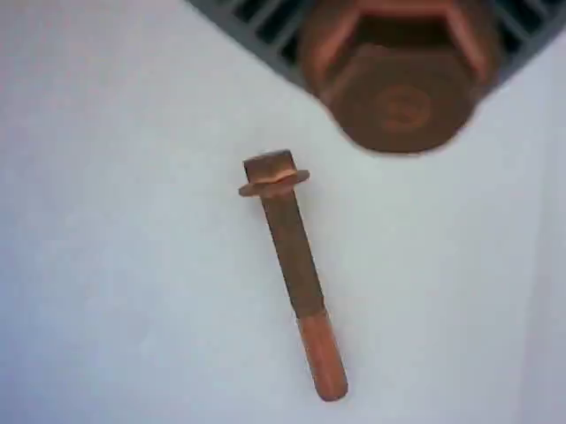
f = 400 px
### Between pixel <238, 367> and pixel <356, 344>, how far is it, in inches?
Around 2.9 inches

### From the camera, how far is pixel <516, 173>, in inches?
Around 9.5 inches

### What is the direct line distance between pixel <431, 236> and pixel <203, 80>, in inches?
Around 6.8 inches

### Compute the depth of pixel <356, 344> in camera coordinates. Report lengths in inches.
Around 9.6 inches

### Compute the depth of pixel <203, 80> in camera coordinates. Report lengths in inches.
Around 10.3 inches

